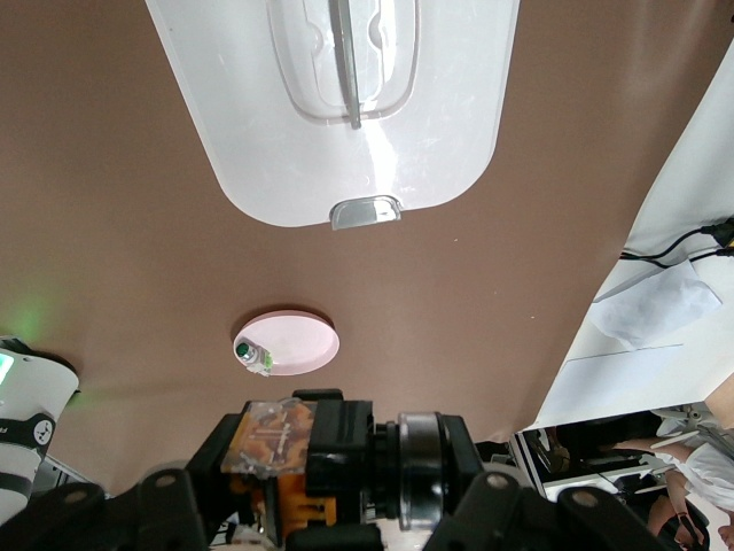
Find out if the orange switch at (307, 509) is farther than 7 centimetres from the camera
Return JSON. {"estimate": true}
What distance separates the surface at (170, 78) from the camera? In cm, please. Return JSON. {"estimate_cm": 44.1}
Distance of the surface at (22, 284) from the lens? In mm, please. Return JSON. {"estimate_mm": 613}
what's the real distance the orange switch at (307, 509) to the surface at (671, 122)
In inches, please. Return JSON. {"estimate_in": 25.8}
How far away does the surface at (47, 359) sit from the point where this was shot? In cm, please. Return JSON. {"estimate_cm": 73.1}
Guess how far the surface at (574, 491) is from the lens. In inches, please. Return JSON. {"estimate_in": 4.2}
